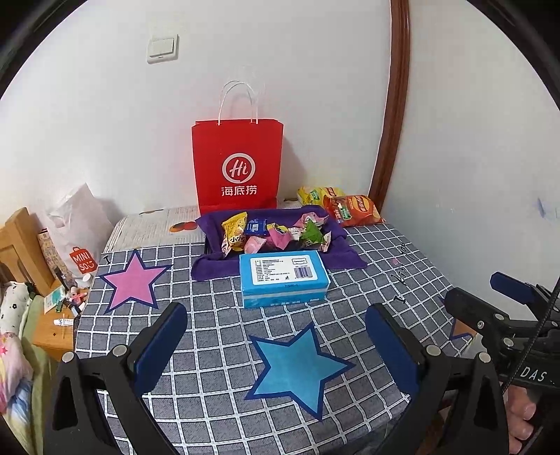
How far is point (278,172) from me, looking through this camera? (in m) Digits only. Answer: 0.559
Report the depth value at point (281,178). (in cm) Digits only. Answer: 70.4
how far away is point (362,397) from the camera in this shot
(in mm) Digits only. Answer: 246
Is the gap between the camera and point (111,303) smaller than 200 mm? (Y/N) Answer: N
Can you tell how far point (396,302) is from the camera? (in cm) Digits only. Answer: 39.8
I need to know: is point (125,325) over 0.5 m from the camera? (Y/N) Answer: N
